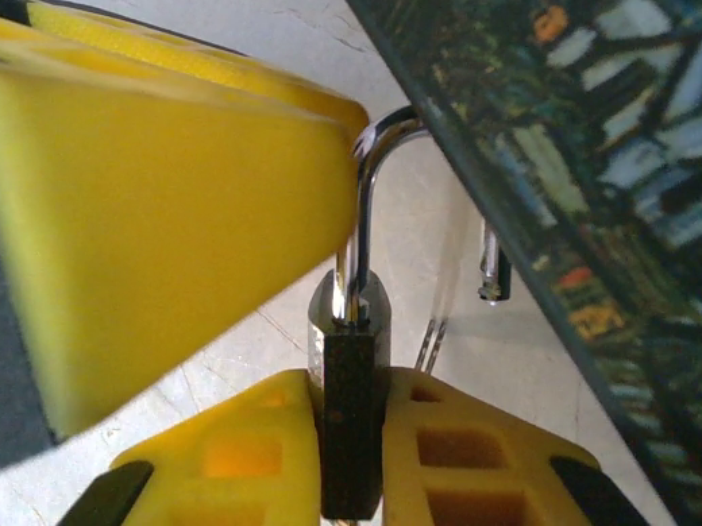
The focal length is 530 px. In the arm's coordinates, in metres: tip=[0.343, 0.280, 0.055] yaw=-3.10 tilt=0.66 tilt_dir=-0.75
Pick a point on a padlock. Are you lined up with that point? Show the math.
Padlock: pixel (350, 418)
Spot straight below the gripper: (431, 346)
Gap right in the image ≈ 0.008 m (as if seen from straight overhead; perspective puts the point's pixel left of the landing spot)
Gap up in the image ≈ 0.005 m (as if seen from straight overhead; perspective puts the point's pixel below the landing spot)
Image right, in the arm's axes = (cos(yaw), sin(yaw)) = (cos(-3.10), sin(-3.10)) = (-0.999, -0.042)
Image up, in the arm's axes = (-sin(yaw), cos(yaw)) = (0.042, -0.999)
Move = gap right × image right + gap up × image up = 0.008 × (-0.999, -0.042) + 0.005 × (0.042, -0.999) = (-0.008, -0.005) m
New position = tip + move = (0.343, 0.280) + (-0.008, -0.005) = (0.335, 0.275) m
Distance to move = √((-0.008)² + (-0.005)²) = 0.009 m
Lined up (within 0.02 m)? 0.009 < 0.02, so yes
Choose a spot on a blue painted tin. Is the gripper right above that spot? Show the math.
Blue painted tin: pixel (617, 81)
Spot straight below the gripper: (431, 346)
Gap right in the image ≈ 0.044 m
Gap up in the image ≈ 0.044 m
Image right, in the arm's axes = (cos(yaw), sin(yaw)) = (cos(-3.10), sin(-3.10)) = (-0.999, -0.042)
Image up, in the arm's axes = (-sin(yaw), cos(yaw)) = (0.042, -0.999)
Move = gap right × image right + gap up × image up = 0.044 × (-0.999, -0.042) + 0.044 × (0.042, -0.999) = (-0.042, -0.046) m
New position = tip + move = (0.343, 0.280) + (-0.042, -0.046) = (0.301, 0.234) m
Distance to move = √((-0.042)² + (-0.046)²) = 0.062 m
Lined up (within 0.02 m)? 0.062 ≥ 0.02, so no
